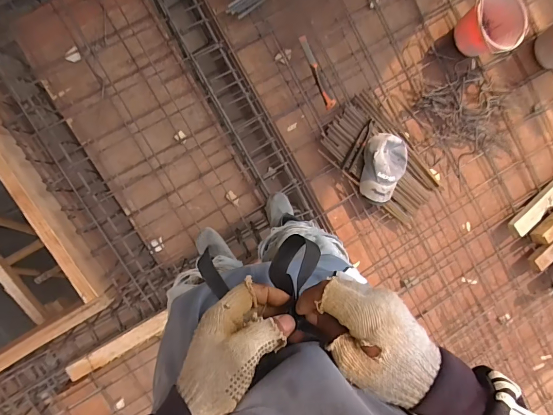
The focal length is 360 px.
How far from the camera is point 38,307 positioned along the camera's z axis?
1.580 meters

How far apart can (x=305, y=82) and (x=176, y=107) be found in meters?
0.545

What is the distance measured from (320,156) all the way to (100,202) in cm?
89.6

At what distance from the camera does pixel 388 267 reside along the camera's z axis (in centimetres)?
160.0

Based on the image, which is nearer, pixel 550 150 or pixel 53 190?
pixel 53 190

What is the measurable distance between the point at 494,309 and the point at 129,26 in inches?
79.54

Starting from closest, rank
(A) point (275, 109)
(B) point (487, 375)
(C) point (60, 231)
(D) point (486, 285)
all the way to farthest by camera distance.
1. (B) point (487, 375)
2. (C) point (60, 231)
3. (A) point (275, 109)
4. (D) point (486, 285)

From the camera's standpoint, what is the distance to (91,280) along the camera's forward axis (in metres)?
1.337

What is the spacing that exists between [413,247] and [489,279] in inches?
17.30

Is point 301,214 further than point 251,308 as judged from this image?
Yes

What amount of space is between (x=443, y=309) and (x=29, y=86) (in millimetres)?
1990

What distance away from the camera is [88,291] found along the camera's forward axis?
130.5cm

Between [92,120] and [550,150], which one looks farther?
[550,150]

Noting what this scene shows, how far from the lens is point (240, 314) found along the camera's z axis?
0.345 meters

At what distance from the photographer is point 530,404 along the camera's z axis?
6.279 feet

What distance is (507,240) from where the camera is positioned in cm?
170.2

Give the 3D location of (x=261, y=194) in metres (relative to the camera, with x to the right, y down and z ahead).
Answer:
(-0.064, -0.054, 1.493)

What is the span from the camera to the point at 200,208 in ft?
4.731

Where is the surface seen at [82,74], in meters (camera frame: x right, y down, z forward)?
(-0.755, -0.517, 1.393)

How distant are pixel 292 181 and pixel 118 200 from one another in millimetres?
691

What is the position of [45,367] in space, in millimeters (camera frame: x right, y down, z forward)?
(-940, 650, 1457)

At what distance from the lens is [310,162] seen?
153.0 centimetres

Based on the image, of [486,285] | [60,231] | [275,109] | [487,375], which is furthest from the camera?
[486,285]
